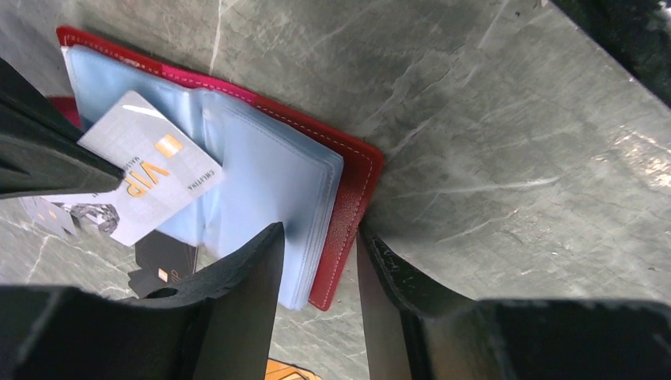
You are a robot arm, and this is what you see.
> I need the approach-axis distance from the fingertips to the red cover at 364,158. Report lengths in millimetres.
10 mm.
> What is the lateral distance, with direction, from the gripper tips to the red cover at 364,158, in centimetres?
Right by 1.7 cm.
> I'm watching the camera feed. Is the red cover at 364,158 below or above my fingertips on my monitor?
Above.
